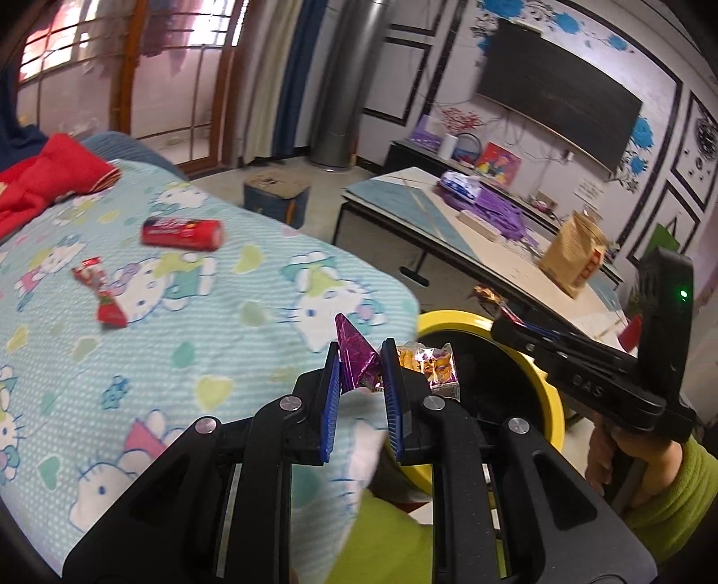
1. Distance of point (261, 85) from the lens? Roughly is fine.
I'd estimate 56 in.
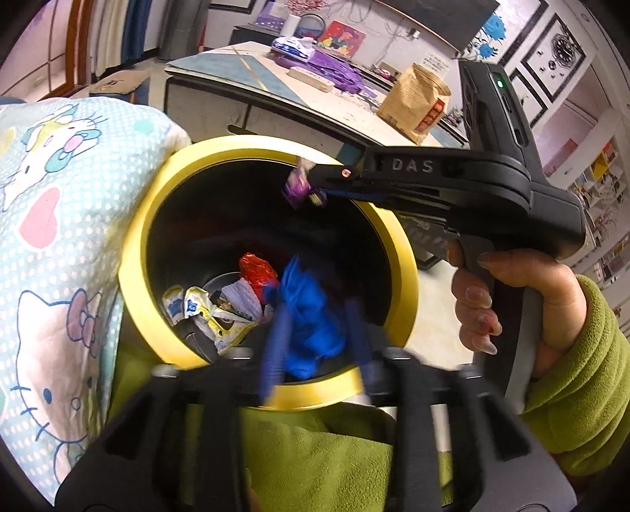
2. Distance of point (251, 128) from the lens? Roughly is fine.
I'd estimate 25 in.
